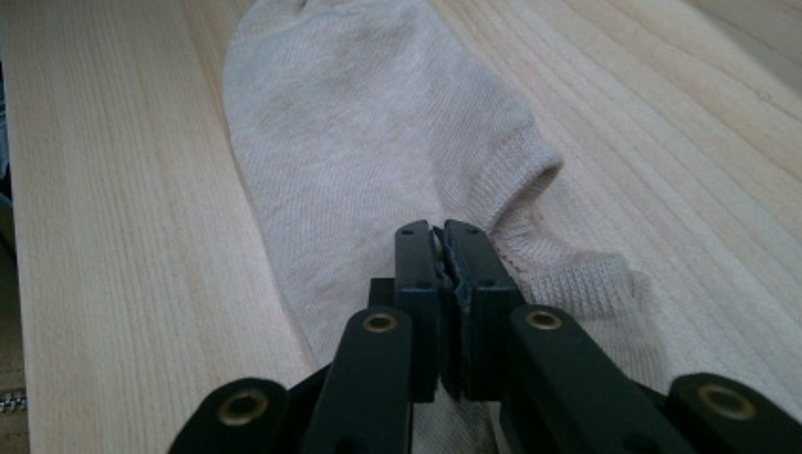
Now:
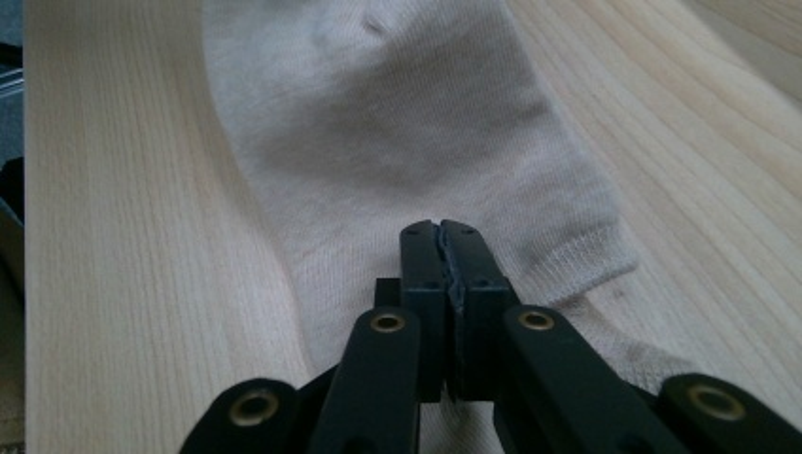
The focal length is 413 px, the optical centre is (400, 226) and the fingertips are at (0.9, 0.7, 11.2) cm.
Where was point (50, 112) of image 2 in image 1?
[27, 107]
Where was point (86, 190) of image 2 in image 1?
[63, 173]
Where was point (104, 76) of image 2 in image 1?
[73, 70]
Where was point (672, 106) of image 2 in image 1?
[595, 39]
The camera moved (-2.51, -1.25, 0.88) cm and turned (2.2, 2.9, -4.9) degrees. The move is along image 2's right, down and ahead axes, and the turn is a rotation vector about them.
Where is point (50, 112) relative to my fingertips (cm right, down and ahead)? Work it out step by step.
Match in image 1: (27, 107)
Lens distortion: small
Corrected for the turn = (27, 107) rotated by (-2.2, -2.9, 4.9) degrees = (4, 85)
Shift in x = 4 - 50 = -46 px
Pixels from centre = 4 - 400 = -396 px
Depth = (focal length * move right - pixels from centre * move ahead) / shift = (413 * (-2.51) - (-396) * 0.88) / (-46) = (-1036.63 - (-348.48)) / (-46) = -688.15 / (-46) = 15.0 cm
Right of the camera ≈ -12.9 cm
Down from the camera ≈ -4.2 cm
Offset = (right, down, depth) - fingertips = (-12.9, -4.2, 15.0) - (0.9, 0.7, 11.2) = (-13.8, -4.9, 3.8) cm
If I closed now, would that point be between the fingertips? no
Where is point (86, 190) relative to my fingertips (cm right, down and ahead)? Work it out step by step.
Match in image 1: (63, 173)
Lens distortion: small
Corrected for the turn = (63, 173) rotated by (-2.2, -2.9, 4.9) degrees = (34, 157)
Shift in x = 34 - 86 = -52 px
Pixels from centre = 34 - 400 = -366 px
Depth = (focal length * move right - pixels from centre * move ahead) / shift = (413 * (-2.51) - (-366) * 0.88) / (-52) = (-1036.63 - (-322.08)) / (-52) = -714.55 / (-52) = 13.7 cm
Right of the camera = (x - centre x) * depth / focal length = (86 - 400) * 13.7 / 413 = -10.4 cm
Down from the camera = (y - centre y) * depth / focal length = (190 - 226) * 13.7 / 413 = -1.2 cm
Offset = (right, down, depth) - fingertips = (-10.4, -1.2, 13.7) - (0.9, 0.7, 11.2) = (-11.3, -1.9, 2.5) cm
If I closed now, would that point be between the fingertips? no
